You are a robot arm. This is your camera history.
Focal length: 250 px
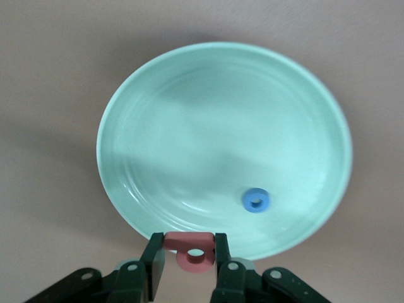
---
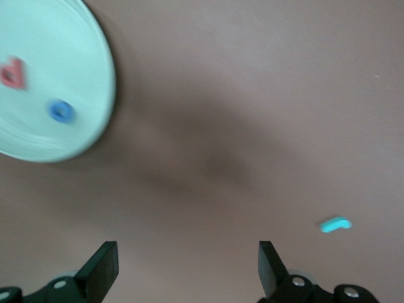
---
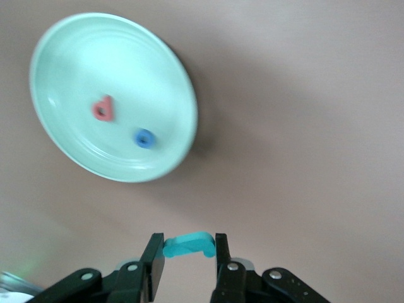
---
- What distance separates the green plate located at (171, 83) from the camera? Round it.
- 0.28 m.
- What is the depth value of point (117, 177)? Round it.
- 0.33 m.
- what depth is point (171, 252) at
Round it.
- 0.15 m.
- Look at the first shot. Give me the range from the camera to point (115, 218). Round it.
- 0.26 m.
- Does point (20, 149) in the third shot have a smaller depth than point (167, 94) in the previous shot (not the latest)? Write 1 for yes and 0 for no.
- 0
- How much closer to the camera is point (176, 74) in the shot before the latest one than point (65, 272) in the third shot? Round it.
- 0.22 m.
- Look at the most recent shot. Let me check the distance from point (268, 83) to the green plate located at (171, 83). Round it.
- 0.11 m.
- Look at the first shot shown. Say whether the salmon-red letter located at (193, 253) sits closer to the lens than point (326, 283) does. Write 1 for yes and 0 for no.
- 1
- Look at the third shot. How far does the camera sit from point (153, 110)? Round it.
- 0.30 m.
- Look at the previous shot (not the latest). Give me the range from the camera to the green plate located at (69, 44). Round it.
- 0.26 m.
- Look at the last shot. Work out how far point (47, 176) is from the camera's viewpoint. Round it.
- 0.38 m.
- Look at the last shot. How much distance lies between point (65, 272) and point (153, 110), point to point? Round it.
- 0.40 m.
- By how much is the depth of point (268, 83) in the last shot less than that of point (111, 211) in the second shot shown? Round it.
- 0.05 m.
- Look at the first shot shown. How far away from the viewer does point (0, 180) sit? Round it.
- 0.25 m.
